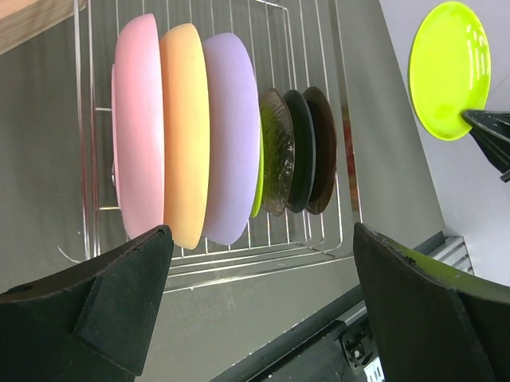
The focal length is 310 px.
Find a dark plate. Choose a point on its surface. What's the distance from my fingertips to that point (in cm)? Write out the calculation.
Where the fingertips would meet: at (261, 231), depth ≈ 14.9 cm
Dark plate: at (304, 177), depth ≈ 33.4 cm
Forward = object depth − fingertip depth = 33.4 − 14.9 = 18.5 cm
Right of the fingertips ≈ 4.7 cm
Down from the fingertips ≈ -3.5 cm
Distance = √(forward² + right² + down²) = √(18.5² + 4.7² + (-3.5)²) = 19.4 cm
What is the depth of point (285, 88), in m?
0.497
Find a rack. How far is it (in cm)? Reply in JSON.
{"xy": [289, 56], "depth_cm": 50.9}
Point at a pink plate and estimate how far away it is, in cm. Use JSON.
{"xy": [139, 137], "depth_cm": 19.0}
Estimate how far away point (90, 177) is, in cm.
34.6
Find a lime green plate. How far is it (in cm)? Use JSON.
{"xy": [450, 53], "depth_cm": 35.8}
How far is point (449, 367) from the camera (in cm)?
7.3
